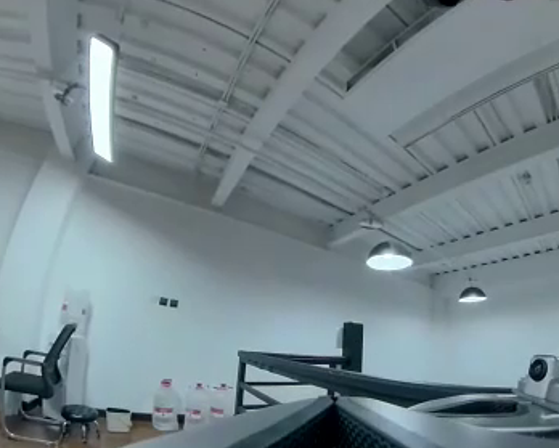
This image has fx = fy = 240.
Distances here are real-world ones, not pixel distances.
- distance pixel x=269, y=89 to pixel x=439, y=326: 4.79 meters
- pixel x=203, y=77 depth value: 1.73 meters
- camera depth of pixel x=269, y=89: 1.76 meters
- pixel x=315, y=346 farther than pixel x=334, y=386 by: 2.16 meters
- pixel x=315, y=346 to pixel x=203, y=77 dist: 2.95 meters
